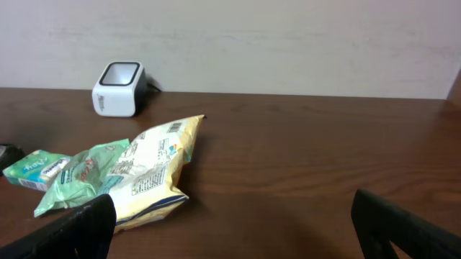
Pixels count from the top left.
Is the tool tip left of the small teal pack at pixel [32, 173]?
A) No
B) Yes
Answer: A) No
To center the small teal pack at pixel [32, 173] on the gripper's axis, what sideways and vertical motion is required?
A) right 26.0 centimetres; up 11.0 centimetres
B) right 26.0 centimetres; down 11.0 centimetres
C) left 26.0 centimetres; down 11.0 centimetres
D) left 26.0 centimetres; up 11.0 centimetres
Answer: C) left 26.0 centimetres; down 11.0 centimetres
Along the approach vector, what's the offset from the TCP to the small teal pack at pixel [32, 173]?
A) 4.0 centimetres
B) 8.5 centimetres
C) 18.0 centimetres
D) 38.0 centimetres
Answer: C) 18.0 centimetres
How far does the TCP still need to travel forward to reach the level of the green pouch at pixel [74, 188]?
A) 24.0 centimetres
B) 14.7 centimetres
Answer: B) 14.7 centimetres
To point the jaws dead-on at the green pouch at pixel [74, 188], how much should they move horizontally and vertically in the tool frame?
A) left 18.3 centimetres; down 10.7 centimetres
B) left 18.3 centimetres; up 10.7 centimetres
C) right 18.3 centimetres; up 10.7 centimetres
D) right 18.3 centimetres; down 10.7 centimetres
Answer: A) left 18.3 centimetres; down 10.7 centimetres
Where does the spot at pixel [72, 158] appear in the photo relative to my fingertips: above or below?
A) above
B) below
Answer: A) above
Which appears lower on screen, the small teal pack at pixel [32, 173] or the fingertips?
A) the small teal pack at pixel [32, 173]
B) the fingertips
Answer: B) the fingertips
